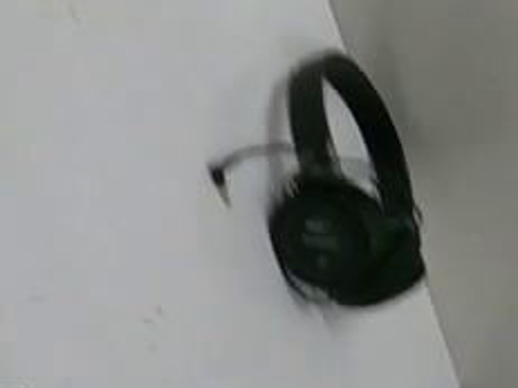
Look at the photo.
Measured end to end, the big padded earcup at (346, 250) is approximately 4.3 in.
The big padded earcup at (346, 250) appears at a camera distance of 21.9 in.
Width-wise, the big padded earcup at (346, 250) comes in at 2.9 in.
